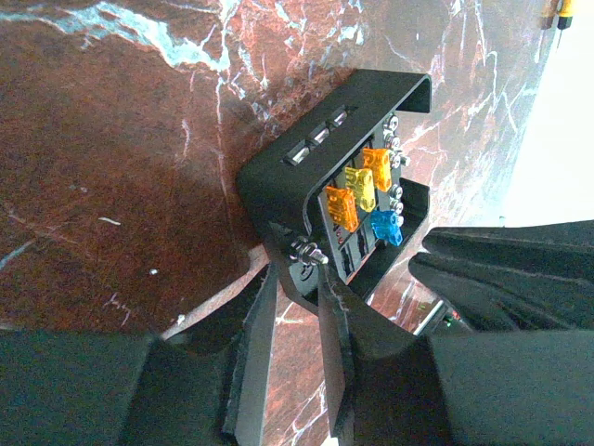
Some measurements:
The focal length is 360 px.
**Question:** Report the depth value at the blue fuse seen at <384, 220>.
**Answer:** 16.5 cm

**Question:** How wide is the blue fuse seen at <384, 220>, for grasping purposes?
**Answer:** 1.1 cm

